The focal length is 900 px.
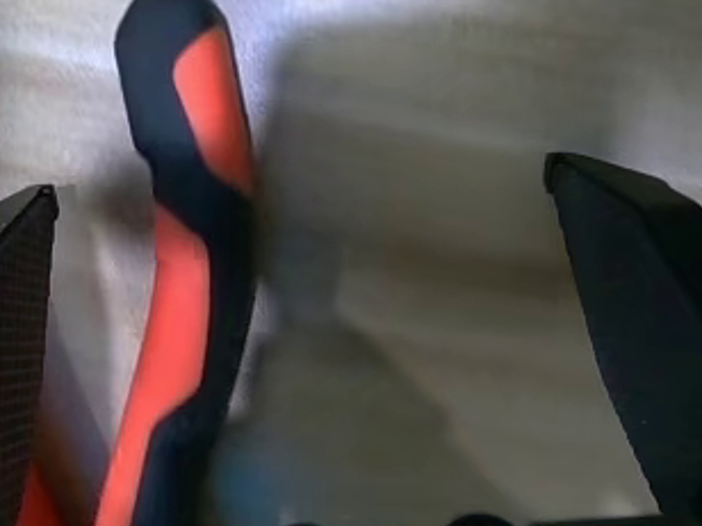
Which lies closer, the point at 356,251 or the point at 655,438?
the point at 655,438

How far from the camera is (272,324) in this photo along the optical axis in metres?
0.136

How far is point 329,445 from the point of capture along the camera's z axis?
138mm

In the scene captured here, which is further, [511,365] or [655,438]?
[511,365]

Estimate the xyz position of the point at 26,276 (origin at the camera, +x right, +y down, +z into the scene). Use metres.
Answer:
(-0.039, 0.002, 0.107)

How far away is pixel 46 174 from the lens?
0.128 m

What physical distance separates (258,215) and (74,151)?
0.029 metres

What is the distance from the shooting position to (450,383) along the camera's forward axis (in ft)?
0.451

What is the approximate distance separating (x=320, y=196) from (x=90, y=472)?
54mm

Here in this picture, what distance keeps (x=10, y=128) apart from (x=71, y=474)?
0.172 feet

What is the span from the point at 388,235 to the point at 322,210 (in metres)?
0.010

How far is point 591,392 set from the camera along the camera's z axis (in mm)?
139

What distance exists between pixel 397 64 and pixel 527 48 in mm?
19

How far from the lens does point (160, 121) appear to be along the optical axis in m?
0.124

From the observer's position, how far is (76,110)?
4.99 inches

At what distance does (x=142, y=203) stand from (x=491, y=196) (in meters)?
0.051

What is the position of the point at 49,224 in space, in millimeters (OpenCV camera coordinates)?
(-40, -5, 116)

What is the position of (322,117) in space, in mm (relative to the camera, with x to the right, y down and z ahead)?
(-4, -22, 132)

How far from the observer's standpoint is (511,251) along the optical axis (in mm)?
136

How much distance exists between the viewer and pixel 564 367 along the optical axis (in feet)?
0.453
